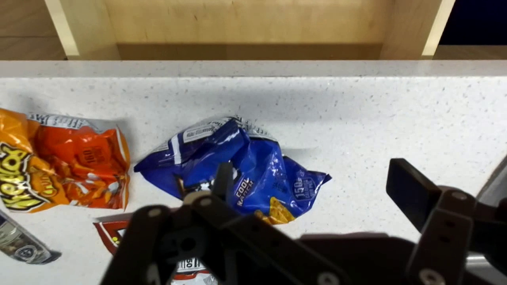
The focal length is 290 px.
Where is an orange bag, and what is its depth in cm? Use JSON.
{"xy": [65, 156], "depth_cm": 23.5}
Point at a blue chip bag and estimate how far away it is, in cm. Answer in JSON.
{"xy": [275, 188], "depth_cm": 23.5}
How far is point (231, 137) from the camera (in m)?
0.22
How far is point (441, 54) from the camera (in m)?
0.37
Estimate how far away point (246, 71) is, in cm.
24.2
